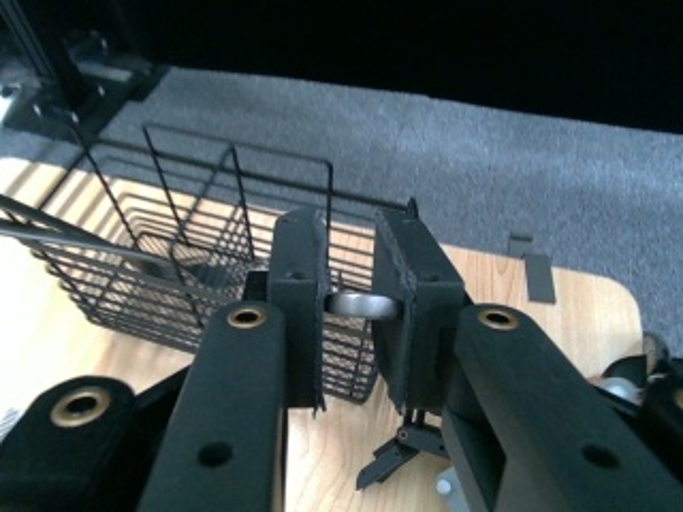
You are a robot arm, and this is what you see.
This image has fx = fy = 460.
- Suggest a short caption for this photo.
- Gripper holding a metallic object near a wire basket
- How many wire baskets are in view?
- One
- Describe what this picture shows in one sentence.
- A black gripper holds a small silvery metallic object between its padded jaws above a light wooden table with a black wire basket on it.
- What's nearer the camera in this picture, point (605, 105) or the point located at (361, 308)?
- the point located at (361, 308)
